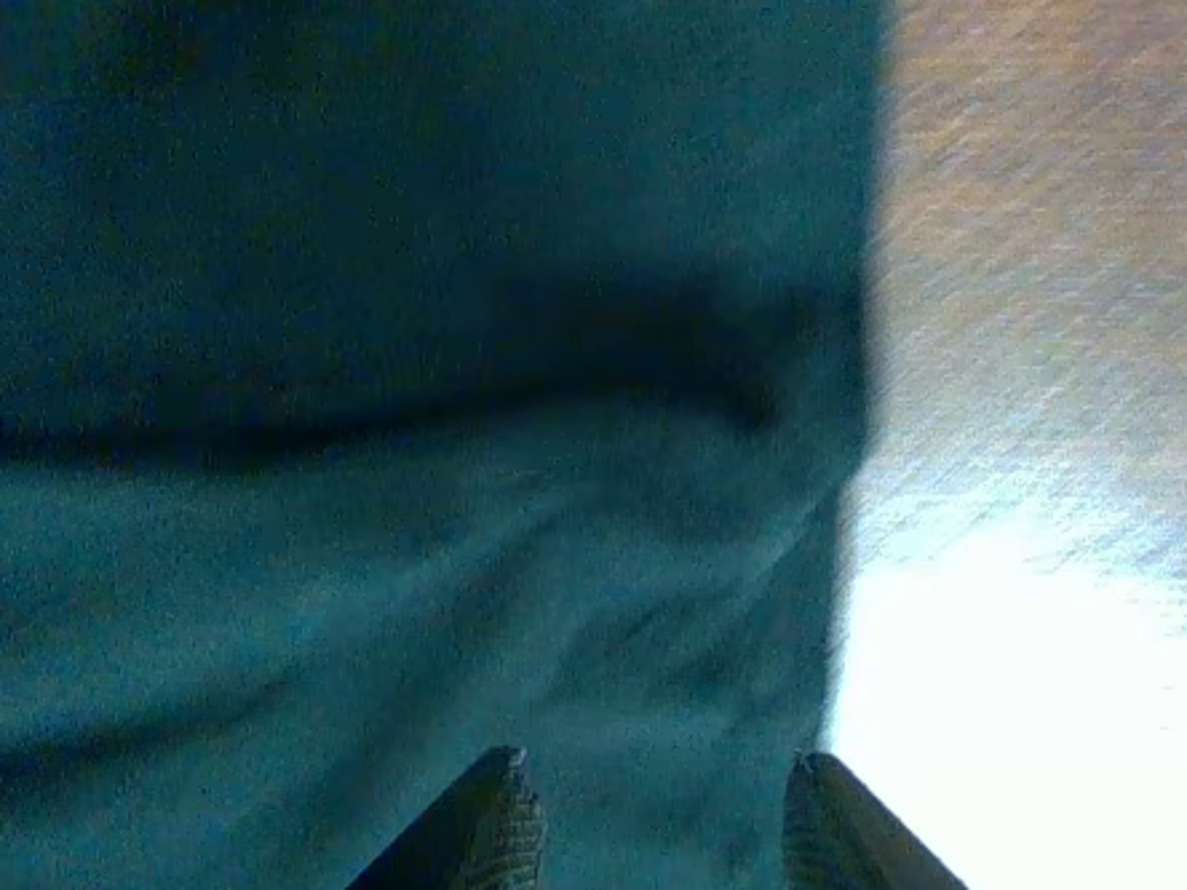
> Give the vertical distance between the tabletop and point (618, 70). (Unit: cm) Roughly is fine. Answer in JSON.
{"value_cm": 0}
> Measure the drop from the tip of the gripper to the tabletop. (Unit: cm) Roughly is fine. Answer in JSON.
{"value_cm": 4}
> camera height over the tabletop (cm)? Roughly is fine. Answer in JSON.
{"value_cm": 12}
